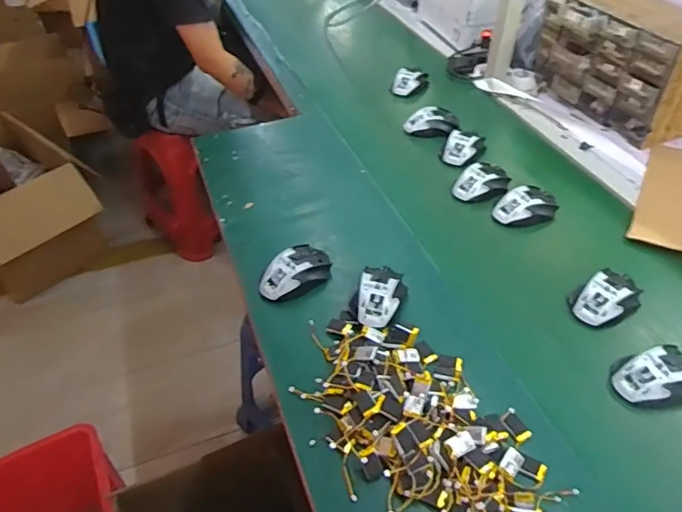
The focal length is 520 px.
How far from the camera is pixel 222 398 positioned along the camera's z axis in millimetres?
1507

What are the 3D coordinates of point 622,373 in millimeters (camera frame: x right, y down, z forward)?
(364, 153, 673)

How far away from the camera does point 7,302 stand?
1.977 m

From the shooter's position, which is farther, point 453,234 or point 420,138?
point 420,138

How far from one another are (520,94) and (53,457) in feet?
4.367

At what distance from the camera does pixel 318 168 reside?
42.10 inches

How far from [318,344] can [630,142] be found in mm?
810

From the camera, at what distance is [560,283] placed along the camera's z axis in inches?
31.55

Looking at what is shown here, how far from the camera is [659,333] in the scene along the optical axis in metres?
0.738

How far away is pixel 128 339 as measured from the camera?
6.301 ft

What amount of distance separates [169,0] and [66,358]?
1.195 meters

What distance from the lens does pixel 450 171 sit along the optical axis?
1.038m

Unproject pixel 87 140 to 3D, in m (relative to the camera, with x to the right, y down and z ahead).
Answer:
(-1.150, -0.525, 2.361)

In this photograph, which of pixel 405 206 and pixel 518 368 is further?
pixel 405 206

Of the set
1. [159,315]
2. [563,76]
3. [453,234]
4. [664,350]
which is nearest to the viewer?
[664,350]

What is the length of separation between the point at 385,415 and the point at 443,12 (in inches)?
47.92

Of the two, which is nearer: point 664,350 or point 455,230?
point 664,350

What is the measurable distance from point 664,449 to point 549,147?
64.4cm

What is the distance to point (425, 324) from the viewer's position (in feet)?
2.443

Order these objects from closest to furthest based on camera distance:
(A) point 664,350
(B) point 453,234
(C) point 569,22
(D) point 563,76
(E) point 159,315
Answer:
(A) point 664,350
(B) point 453,234
(C) point 569,22
(D) point 563,76
(E) point 159,315

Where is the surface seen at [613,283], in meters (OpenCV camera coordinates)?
(0.397, 0.041, 0.757)

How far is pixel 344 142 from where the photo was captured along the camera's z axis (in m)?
1.107

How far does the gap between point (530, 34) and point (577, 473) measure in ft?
3.481
